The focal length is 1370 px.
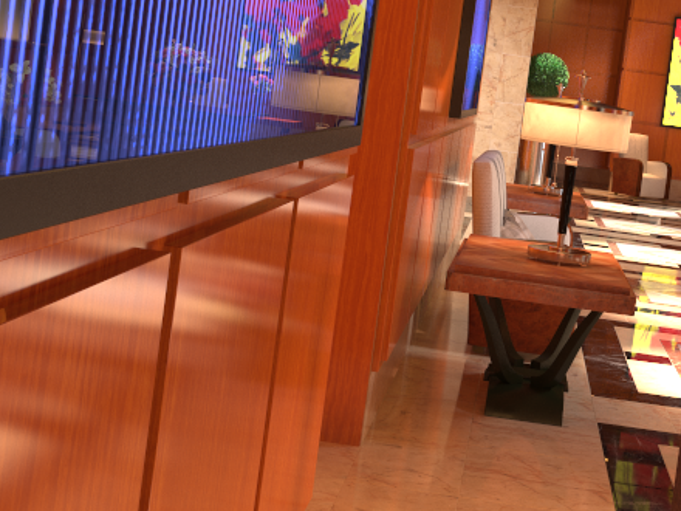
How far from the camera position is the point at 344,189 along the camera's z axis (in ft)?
9.86

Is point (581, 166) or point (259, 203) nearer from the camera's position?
point (259, 203)

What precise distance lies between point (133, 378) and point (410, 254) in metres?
3.85

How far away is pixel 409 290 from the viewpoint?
550cm

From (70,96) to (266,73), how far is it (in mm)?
708

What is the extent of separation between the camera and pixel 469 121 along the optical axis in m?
9.50

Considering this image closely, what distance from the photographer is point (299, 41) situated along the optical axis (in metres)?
1.87

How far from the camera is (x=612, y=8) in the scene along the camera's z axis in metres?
23.2

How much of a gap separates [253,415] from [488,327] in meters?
3.33

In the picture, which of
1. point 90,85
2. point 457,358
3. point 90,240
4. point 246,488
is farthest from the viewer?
point 457,358

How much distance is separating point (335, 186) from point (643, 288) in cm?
747

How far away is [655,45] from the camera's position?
21.0 metres

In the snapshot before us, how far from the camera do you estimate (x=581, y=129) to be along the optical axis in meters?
5.42

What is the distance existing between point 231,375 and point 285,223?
14.1 inches

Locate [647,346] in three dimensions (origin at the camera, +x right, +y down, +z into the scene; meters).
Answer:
(1.70, 0.50, 7.54)

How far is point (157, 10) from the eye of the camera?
1169 mm

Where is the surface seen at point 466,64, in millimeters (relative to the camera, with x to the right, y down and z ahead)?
(597, -908, 6456)

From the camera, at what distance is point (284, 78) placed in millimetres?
1801

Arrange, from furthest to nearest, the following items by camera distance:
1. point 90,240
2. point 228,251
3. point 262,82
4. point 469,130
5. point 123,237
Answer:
1. point 469,130
2. point 228,251
3. point 262,82
4. point 123,237
5. point 90,240

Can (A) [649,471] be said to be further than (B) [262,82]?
Yes

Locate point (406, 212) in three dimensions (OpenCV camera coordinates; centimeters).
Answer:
(23, -15, 479)

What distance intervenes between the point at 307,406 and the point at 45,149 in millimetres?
2005

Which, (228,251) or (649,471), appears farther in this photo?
(649,471)
